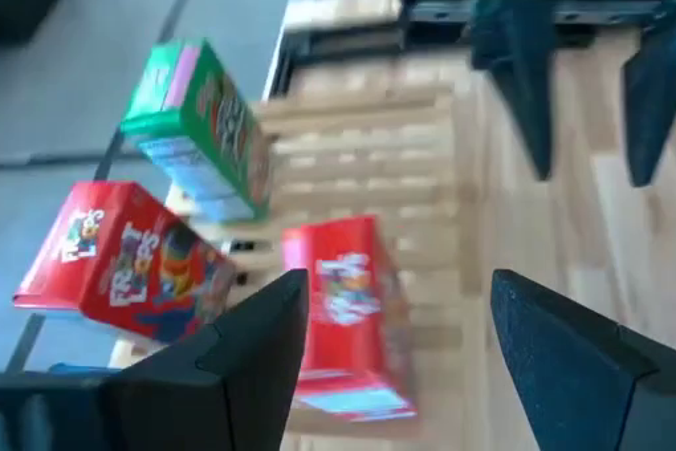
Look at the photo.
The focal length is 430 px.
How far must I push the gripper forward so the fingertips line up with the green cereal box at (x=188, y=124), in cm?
I'd say 15.9 cm.
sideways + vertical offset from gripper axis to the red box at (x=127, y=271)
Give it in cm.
You'd move 13.5 cm to the left and 4.8 cm down.
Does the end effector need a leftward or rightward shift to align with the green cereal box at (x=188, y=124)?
My answer: left.
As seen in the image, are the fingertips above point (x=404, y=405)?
Yes.
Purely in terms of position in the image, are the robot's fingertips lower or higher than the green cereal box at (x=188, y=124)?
In the image, the robot's fingertips appear lower than the green cereal box at (x=188, y=124).
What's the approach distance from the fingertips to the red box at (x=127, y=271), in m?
0.102 m in the pointing direction.
